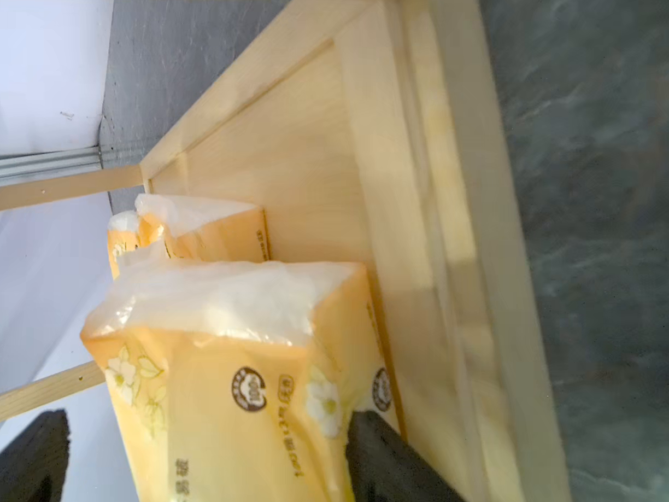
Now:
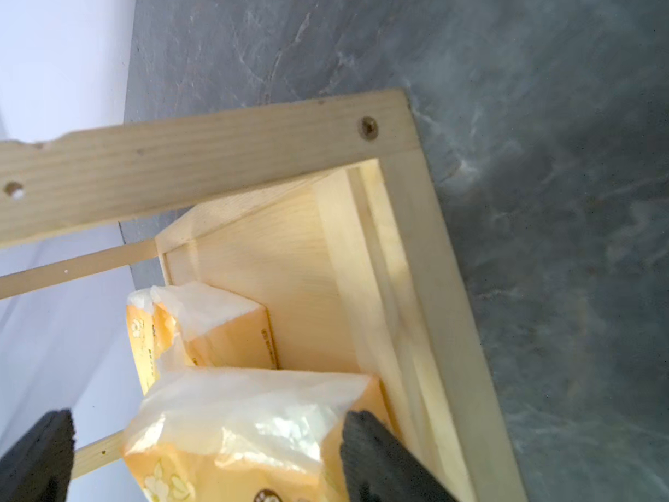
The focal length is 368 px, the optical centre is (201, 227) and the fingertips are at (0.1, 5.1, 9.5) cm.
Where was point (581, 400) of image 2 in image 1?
[644, 210]
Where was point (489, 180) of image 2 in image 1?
out of view
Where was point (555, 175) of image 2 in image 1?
out of view
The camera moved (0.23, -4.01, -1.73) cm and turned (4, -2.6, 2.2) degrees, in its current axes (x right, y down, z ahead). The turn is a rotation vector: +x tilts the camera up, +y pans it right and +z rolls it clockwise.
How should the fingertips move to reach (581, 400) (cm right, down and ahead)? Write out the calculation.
Match in image 1: (644, 210)
Lens distortion: small
Corrected for the turn = (644, 210) rotated by (-4, 2.6, -2.2) degrees = (686, 217)
Disparity in y = 217 - 400 = -183 px
Pixels from centre = 217 - 227 = -10 px
Depth = (focal length * move down - pixels from centre * move ahead) / disparity = (368 * (-4.01) - (-10) * (-1.73)) / (-183) = (-1475.68 - 17.3) / (-183) = -1492.98 / (-183) = 8.2 cm
Right of the camera ~ 8.5 cm
Down from the camera ~ 3.6 cm
From the fingertips = (right, down, depth) - fingertips = (8.5, 3.6, 8.2) - (0.1, 5.1, 9.5) = (8.4, -1.5, -1.3) cm
Would the fingertips close on that exact spot? no
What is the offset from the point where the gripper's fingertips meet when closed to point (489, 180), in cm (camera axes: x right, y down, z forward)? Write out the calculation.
Match in image 1: out of view, so can't triangulate
Depth by eye ~ 9.6 cm
Right of the camera = (x - centre x) * depth / focal length = (489 - 201) * 9.6 / 368 = 7.5 cm
Down from the camera = (y - centre y) * depth / focal length = (180 - 227) * 9.6 / 368 = -1.2 cm
From the fingertips = (right, down, depth) - fingertips = (7.5, -1.2, 9.6) - (0.1, 5.1, 9.5) = (7.4, -6.3, 0.1) cm
Would the fingertips close on that exact spot? no
